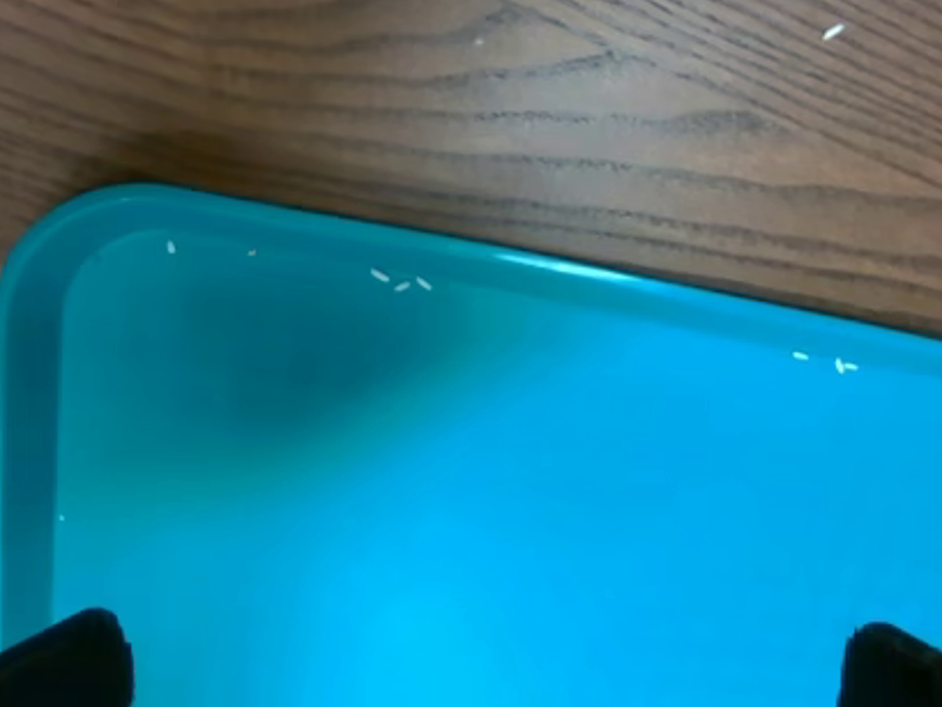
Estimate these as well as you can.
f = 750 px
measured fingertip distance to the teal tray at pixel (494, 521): 17.9 centimeters
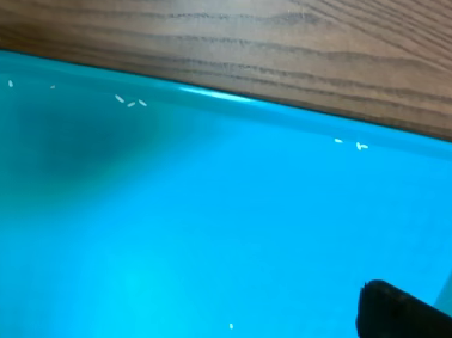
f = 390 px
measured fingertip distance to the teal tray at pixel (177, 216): 17.5 centimeters
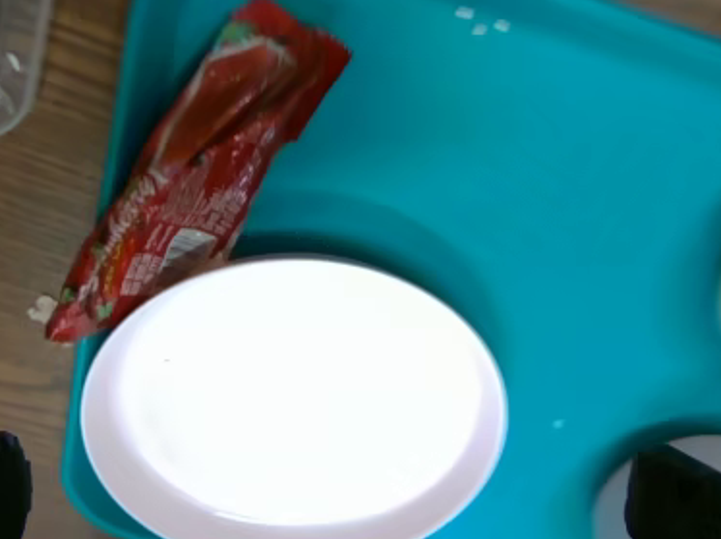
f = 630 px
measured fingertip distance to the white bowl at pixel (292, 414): 20.7 centimeters
